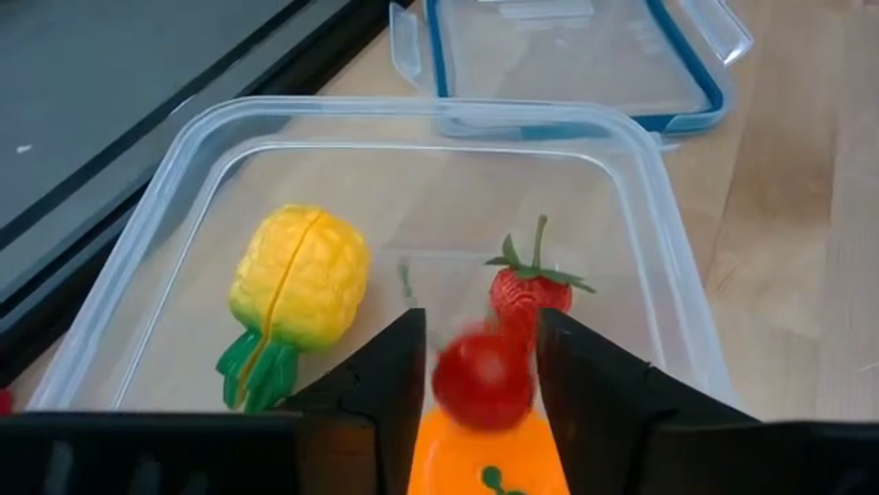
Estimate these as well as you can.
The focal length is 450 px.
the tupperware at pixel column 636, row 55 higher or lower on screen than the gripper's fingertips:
higher
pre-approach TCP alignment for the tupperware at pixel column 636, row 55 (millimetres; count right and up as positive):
(113, 77)
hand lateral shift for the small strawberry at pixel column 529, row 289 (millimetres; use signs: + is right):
22
